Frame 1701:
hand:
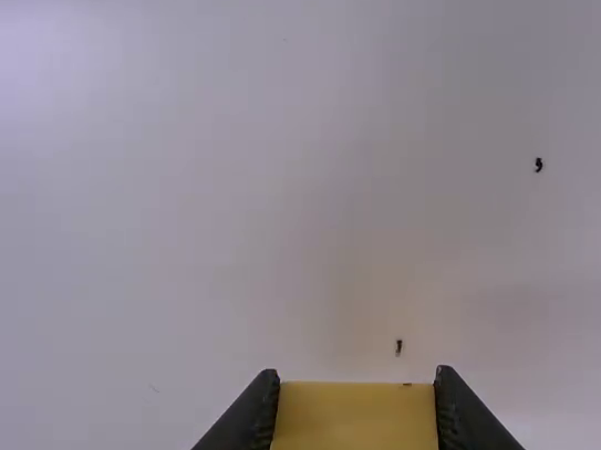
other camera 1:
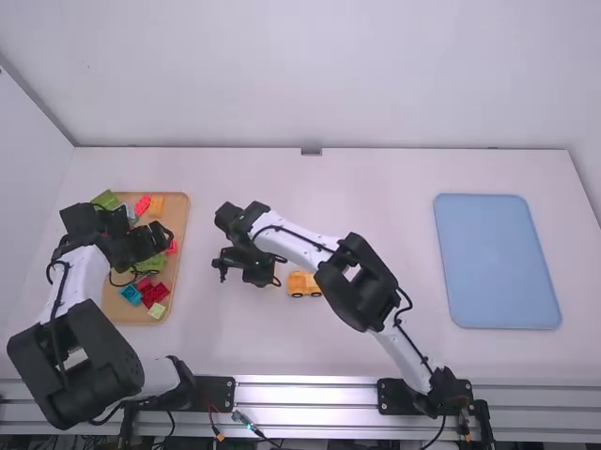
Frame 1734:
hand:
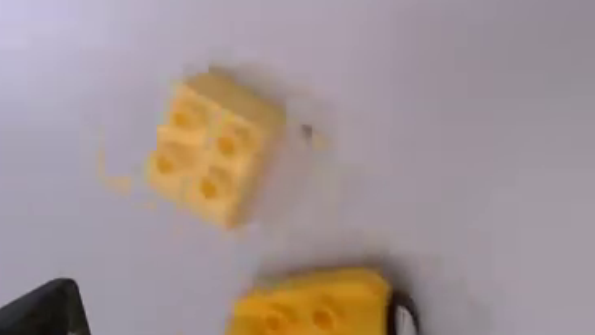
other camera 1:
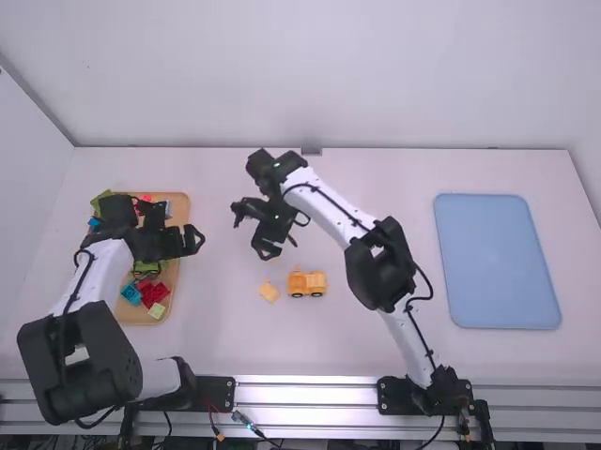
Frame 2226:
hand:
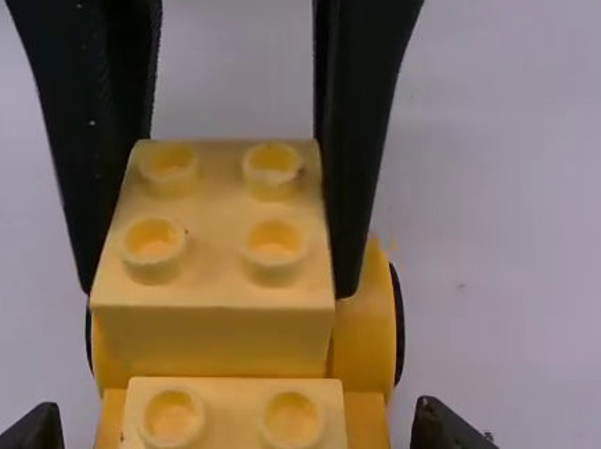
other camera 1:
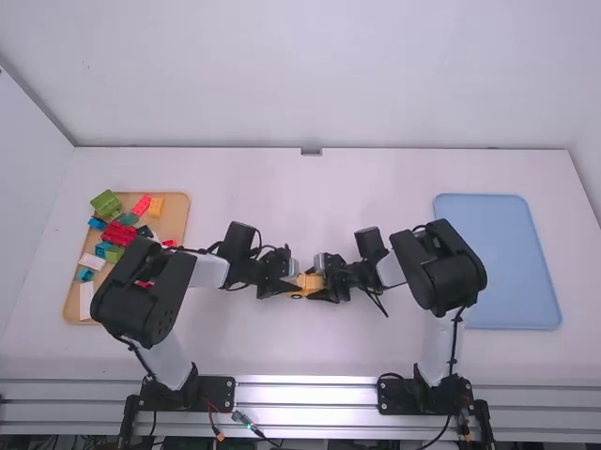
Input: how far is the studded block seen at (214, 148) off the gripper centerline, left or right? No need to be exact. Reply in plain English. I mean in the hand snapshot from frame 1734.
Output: Probably 2 inches left.
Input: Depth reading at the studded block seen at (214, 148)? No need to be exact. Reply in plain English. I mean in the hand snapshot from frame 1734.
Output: About 7 inches.
